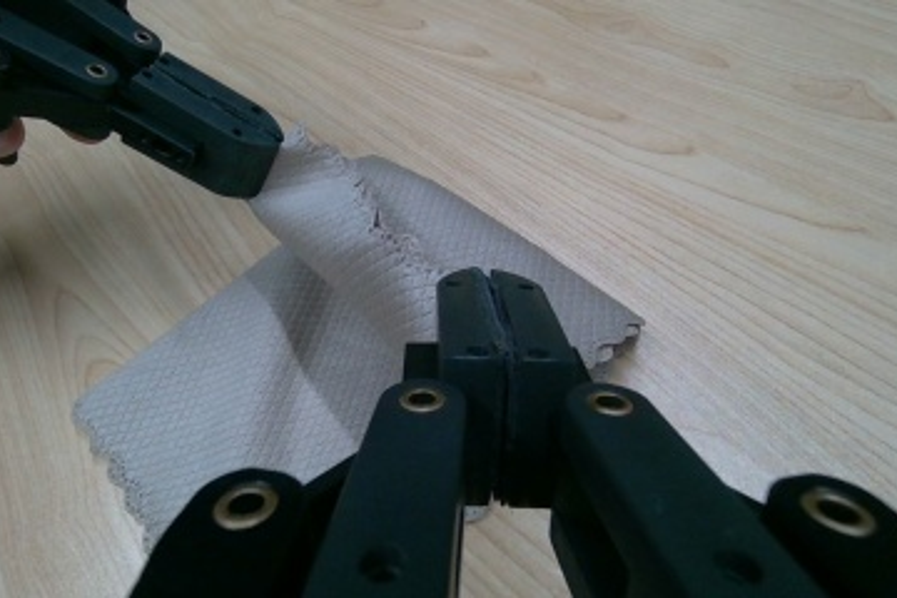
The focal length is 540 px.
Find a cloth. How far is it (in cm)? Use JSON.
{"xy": [247, 392], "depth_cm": 17.7}
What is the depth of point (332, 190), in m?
0.158
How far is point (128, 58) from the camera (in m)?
0.153
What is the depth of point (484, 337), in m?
0.080
